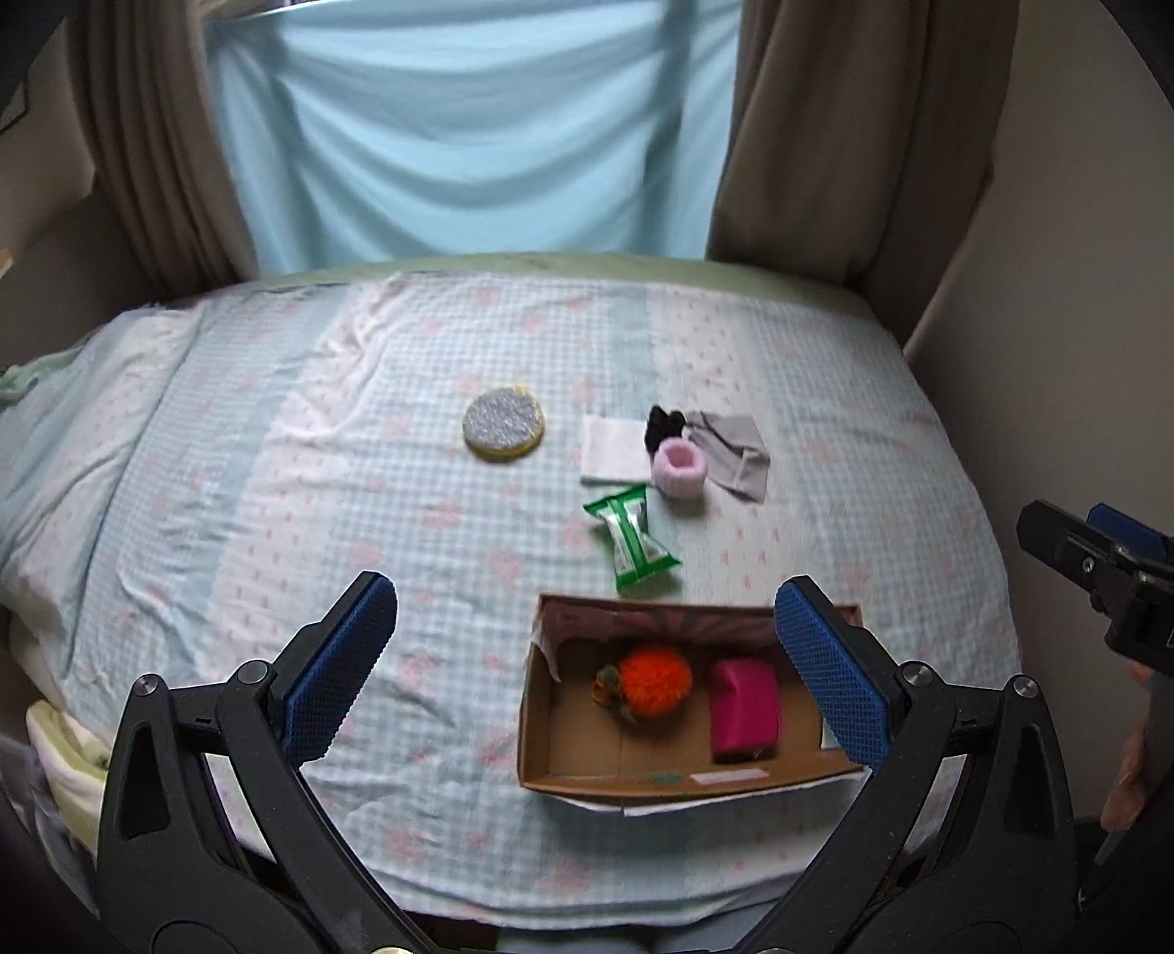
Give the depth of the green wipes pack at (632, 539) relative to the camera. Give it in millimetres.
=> 463 millimetres
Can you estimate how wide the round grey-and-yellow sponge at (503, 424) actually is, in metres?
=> 0.107 metres
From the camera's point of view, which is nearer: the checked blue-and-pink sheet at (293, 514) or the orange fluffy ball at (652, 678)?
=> the orange fluffy ball
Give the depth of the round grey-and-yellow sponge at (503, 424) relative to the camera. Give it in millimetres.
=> 580 millimetres
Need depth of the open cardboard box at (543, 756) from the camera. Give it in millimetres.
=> 334 millimetres
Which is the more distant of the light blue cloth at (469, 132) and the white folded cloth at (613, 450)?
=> the light blue cloth
